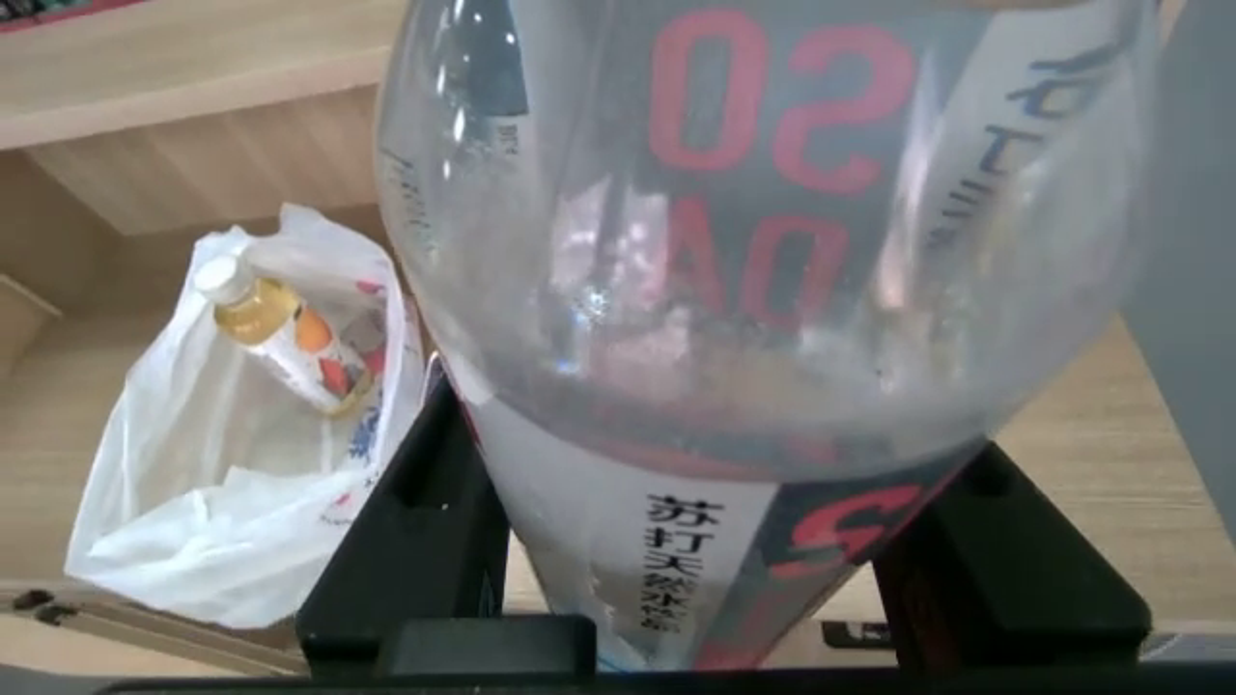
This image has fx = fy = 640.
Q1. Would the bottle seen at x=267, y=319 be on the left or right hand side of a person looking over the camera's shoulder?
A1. left

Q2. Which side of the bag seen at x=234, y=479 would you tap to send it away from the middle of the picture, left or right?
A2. right

